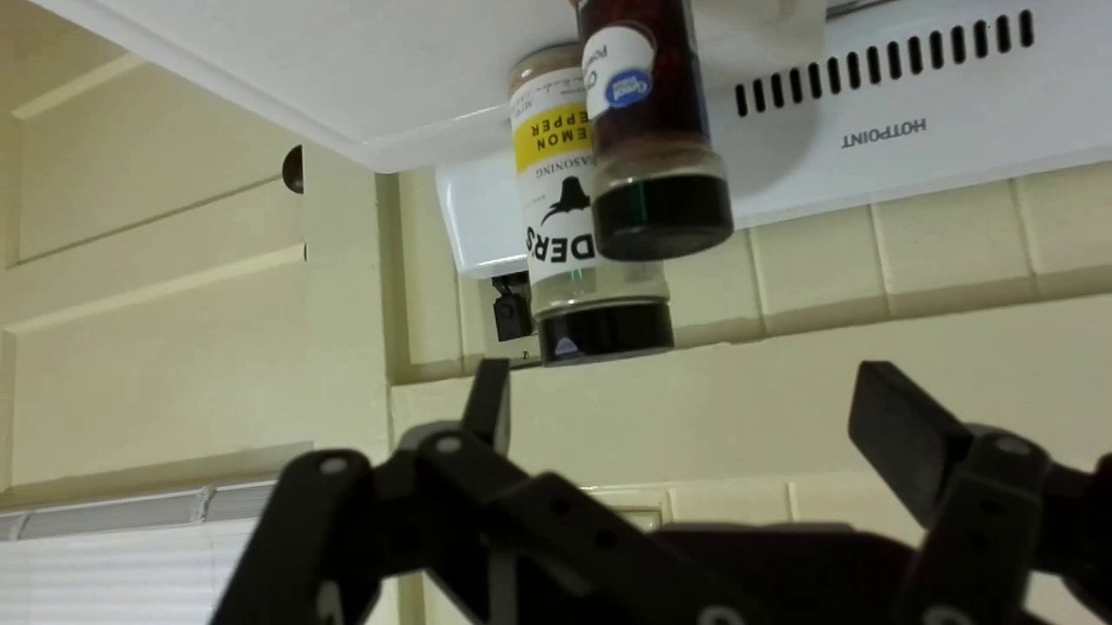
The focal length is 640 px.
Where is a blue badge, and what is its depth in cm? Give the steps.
Pixel: (631, 83)
Endpoints: (606, 97), (650, 76)
Size in the image = sqrt((650 - 606)^2 + (97 - 76)^2) = 49 px
Physical size: about 1.6 cm
Distance = focal length * physical size / size in the image = 640 * 1.6 / 49 = 20.9 cm
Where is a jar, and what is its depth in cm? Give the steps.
Pixel: (600, 298)
Endpoints: (566, 44), (607, 358)
Size in the image = sqrt((607 - 566)^2 + (358 - 44)^2) = 317 px
Physical size: about 15.0 cm
Distance = focal length * physical size / size in the image = 640 * 15.0 / 317 = 30.3 cm
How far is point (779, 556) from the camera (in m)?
0.090
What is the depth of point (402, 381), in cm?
56.1
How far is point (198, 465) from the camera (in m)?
0.830
